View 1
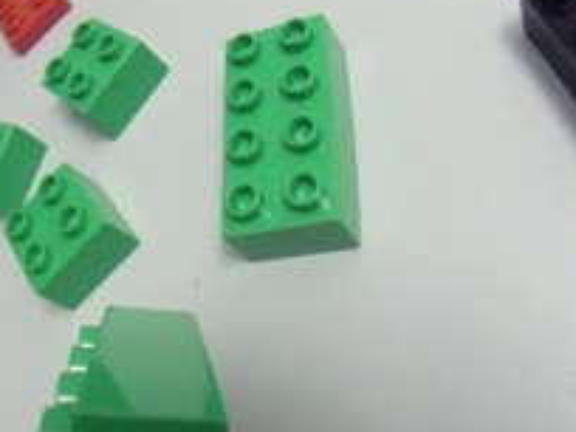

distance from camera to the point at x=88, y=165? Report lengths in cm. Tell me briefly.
About 21.6 centimeters from the camera.
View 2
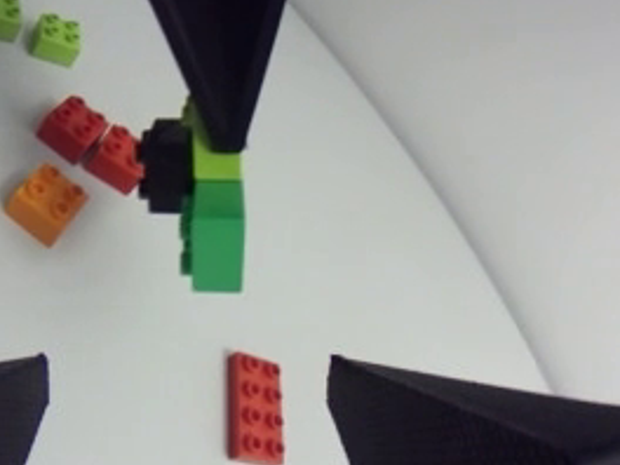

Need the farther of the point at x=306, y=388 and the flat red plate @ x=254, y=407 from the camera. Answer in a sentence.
My answer is the point at x=306, y=388.
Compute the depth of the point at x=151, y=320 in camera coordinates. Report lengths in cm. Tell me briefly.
Somewhere near 27.6 centimeters.
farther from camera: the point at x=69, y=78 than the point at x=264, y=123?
No
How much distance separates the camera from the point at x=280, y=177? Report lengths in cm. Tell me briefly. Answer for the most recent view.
Around 45.1 centimeters.
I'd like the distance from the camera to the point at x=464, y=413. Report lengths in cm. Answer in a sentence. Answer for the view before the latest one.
It's roughly 14.0 centimeters from the lens.
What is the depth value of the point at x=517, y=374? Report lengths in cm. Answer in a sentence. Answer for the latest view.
Its depth is about 60.3 centimeters.
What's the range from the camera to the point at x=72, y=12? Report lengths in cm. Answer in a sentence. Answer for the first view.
Its depth is about 25.4 centimeters.
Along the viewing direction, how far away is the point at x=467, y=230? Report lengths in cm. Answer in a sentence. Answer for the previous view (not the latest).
I'd say 15.7 centimeters.
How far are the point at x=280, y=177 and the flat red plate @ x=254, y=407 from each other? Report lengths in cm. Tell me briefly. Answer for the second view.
22.1 centimeters
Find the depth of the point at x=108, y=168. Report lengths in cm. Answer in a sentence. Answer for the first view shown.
I'd say 21.1 centimeters.
